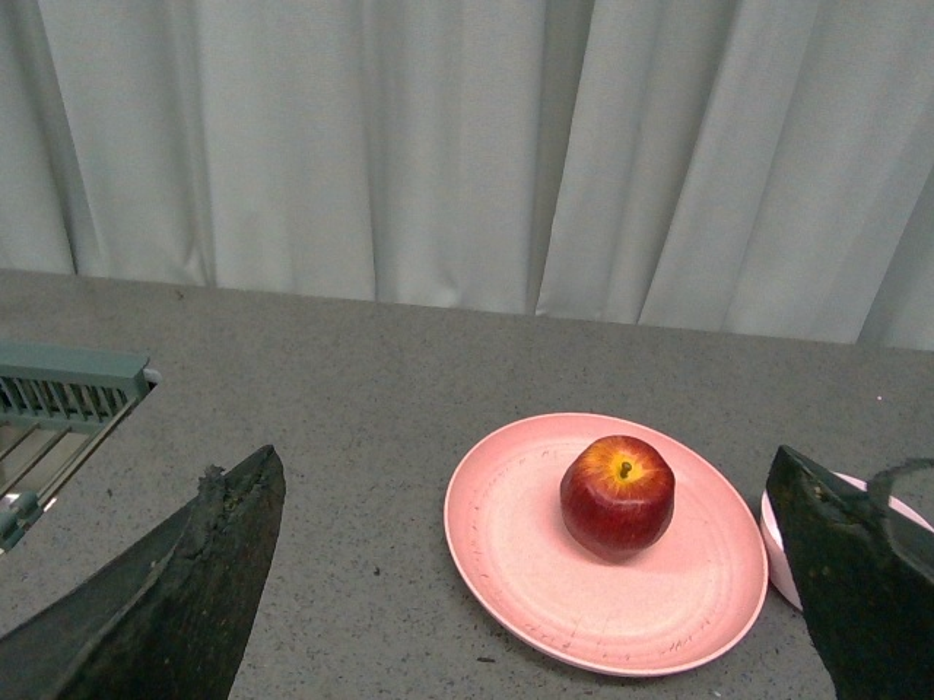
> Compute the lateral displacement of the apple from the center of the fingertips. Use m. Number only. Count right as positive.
0.092
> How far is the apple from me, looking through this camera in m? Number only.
0.386
